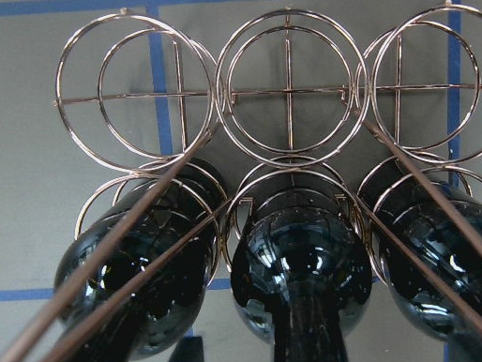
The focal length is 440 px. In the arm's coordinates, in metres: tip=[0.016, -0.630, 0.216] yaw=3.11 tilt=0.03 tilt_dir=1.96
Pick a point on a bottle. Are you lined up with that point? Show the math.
Bottle: pixel (300, 273)
Where the gripper would land: (301, 218)
Offset right in the picture ≈ -0.008 m
Offset up in the picture ≈ 0.016 m, after correcting for the viewing angle (in raw pixels, the point is below the landing spot)
Picture right, in the arm's axes = (cos(yaw), sin(yaw)) = (cos(3.11), sin(3.11)) = (-1.000, 0.032)
Picture up, in the arm's axes = (-sin(yaw), cos(yaw)) = (-0.032, -1.000)
Move = offset right × picture right + offset up × picture up = -0.008 × (-1.000, 0.032) + 0.016 × (-0.032, -1.000) = (0.007, -0.016) m
New position = tip + move = (0.016, -0.630) + (0.007, -0.016) = (0.023, -0.646) m
Distance to move = √(0.007² + (-0.016)²) = 0.017 m
Lined up (within 0.02 m)? 0.017 < 0.02, so yes
